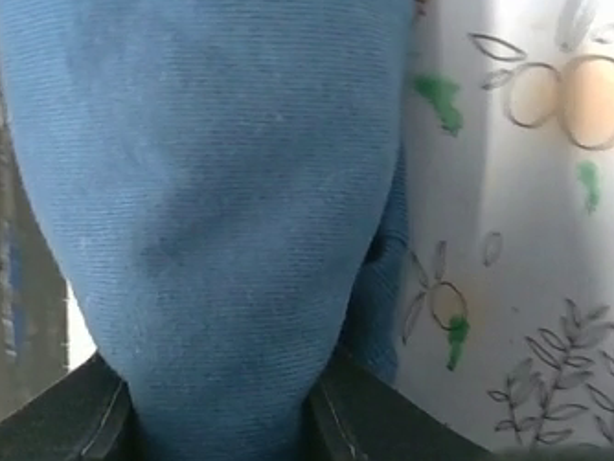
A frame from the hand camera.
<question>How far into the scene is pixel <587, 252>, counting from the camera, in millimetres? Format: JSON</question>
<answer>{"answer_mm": 108}</answer>
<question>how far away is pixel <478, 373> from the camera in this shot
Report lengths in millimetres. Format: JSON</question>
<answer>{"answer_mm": 127}</answer>
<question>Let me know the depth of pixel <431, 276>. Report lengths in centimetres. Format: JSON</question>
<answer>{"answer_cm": 13.2}</answer>
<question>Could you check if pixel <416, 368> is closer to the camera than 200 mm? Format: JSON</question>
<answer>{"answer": true}</answer>
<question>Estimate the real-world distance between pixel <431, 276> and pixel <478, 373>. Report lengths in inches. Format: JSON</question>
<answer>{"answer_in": 0.7}</answer>
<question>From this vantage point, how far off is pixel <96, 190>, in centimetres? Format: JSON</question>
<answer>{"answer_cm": 8.8}</answer>
